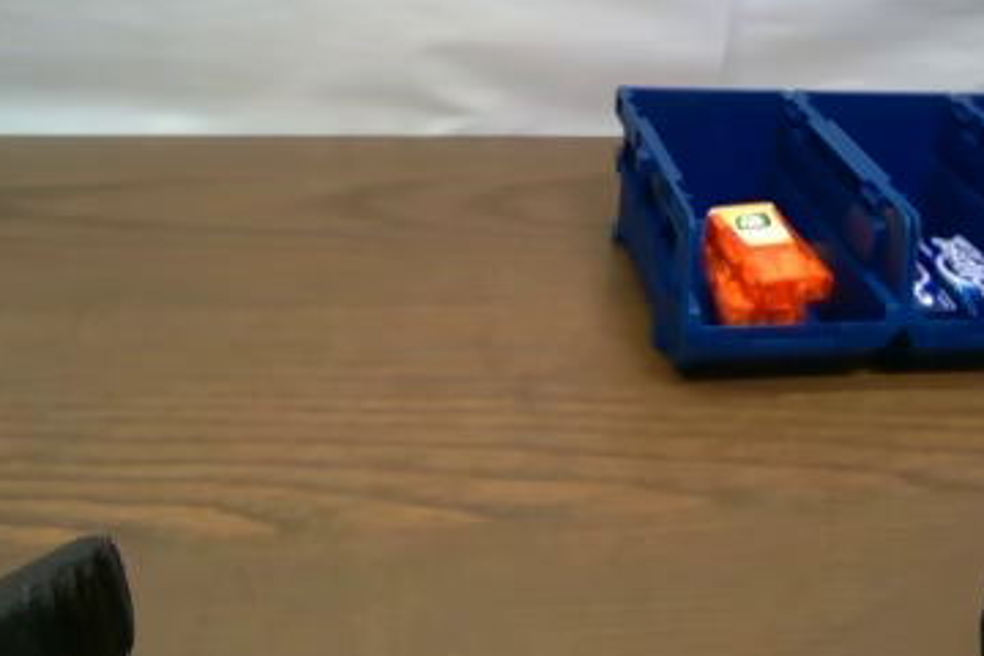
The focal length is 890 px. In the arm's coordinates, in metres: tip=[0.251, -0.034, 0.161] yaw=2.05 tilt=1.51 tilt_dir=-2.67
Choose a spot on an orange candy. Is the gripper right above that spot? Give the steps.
Orange candy: at (766, 271)
Going straight down, the gripper lands: below the image
Gap right in the image ≈ 0.092 m
Gap up in the image ≈ 0.285 m
Image right, in the arm's axes = (cos(yaw), sin(yaw)) = (cos(2.05), sin(2.05)) = (-0.461, 0.887)
Image up, in the arm's axes = (-sin(yaw), cos(yaw)) = (-0.887, -0.461)
Move = gap right × image right + gap up × image up = 0.092 × (-0.461, 0.887) + 0.285 × (-0.887, -0.461) = (-0.295, -0.050) m
Goal = tip + move = (0.251, -0.034) + (-0.295, -0.050) = (-0.044, -0.084) m
Distance to move = √((-0.295)² + (-0.050)²) = 0.299 m
Lined up (within 0.02 m)? 0.299 ≥ 0.02, so no
